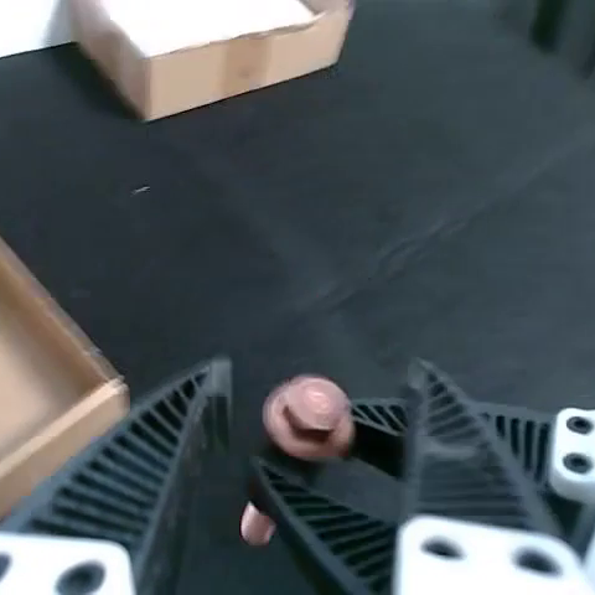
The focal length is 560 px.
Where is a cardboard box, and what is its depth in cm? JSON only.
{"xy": [163, 77], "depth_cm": 37.7}
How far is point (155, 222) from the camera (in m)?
0.332
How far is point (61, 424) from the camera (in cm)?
22.3
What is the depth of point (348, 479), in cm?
25.9
